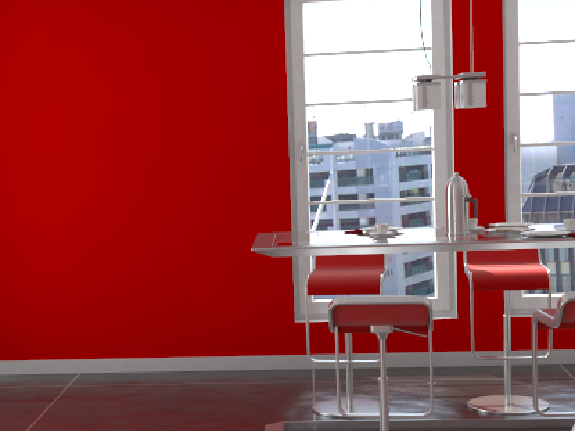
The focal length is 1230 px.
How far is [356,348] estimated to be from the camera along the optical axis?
308 inches

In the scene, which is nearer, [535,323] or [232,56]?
[535,323]

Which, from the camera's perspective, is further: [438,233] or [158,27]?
[158,27]

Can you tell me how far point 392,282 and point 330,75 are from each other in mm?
1360

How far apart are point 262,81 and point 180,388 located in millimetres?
1972

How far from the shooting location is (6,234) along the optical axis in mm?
7799

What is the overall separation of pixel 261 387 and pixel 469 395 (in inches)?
47.3

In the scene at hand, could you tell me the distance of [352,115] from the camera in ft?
25.7

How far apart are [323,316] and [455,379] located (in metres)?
0.97

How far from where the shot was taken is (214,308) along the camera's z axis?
7.81 metres

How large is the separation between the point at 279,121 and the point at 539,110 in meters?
1.59

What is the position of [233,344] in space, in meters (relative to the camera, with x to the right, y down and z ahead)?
(-0.34, 0.82, 7.82)

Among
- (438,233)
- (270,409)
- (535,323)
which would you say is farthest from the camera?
(270,409)

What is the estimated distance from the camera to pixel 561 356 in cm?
778

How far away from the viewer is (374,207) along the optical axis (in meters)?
7.88

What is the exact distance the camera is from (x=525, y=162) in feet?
25.7

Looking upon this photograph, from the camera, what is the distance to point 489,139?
7.71 metres

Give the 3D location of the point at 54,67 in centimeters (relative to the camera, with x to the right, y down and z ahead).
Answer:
(-147, -94, 772)

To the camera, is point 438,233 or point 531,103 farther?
point 531,103

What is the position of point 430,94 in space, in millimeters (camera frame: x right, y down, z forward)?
(630, -537, 5639)

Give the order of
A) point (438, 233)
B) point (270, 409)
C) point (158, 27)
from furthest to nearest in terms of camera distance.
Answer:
point (158, 27) → point (270, 409) → point (438, 233)

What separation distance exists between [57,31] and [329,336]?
258 centimetres

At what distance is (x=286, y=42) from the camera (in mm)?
7816
